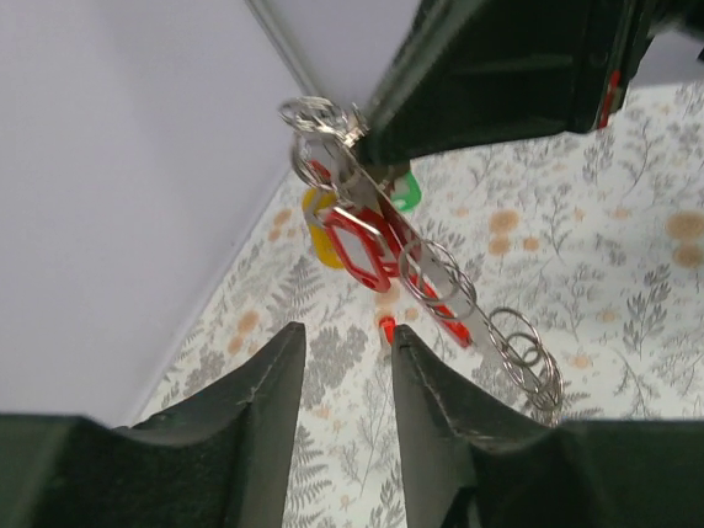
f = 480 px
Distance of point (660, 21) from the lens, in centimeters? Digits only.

20.7

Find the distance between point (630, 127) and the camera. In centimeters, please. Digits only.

62.7

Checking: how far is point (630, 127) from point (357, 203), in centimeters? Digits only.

62.1

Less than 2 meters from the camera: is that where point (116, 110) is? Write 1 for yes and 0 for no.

1

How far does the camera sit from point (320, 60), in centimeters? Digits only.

93.7

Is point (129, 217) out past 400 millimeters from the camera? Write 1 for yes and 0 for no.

1

